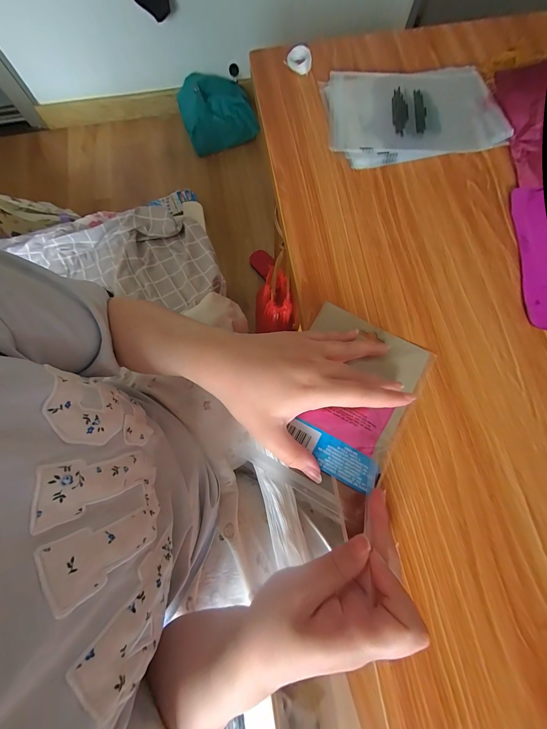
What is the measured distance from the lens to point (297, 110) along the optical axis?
1.173 ft

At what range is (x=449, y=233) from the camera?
29.9cm

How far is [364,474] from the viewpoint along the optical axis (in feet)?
0.754

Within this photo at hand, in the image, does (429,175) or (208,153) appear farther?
(208,153)

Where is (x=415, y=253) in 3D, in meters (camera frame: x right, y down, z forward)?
(0.156, -0.122, 0.294)

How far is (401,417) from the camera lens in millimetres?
253

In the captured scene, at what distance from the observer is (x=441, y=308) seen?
0.919 ft

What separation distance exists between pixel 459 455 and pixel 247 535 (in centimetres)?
32.8

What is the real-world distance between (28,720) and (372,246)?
0.430 meters

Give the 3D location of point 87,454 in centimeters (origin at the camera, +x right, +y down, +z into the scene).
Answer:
(-15.9, 7.7, 23.0)

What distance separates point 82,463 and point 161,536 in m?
0.119

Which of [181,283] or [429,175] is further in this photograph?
[181,283]

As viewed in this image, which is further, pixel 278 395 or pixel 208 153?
pixel 208 153

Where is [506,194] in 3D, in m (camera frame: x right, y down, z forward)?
(0.271, -0.199, 0.313)

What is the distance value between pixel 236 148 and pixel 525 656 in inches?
70.18

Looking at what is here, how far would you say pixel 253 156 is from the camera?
1352 millimetres

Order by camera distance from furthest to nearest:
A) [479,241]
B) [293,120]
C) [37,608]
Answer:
[293,120]
[479,241]
[37,608]

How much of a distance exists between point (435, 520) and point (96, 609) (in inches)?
10.64

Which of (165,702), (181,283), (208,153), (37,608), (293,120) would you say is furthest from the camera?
(208,153)

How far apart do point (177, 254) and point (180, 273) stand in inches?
2.16

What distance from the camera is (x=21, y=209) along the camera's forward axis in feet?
3.380

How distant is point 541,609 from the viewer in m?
0.217

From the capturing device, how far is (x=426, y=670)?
0.210 m
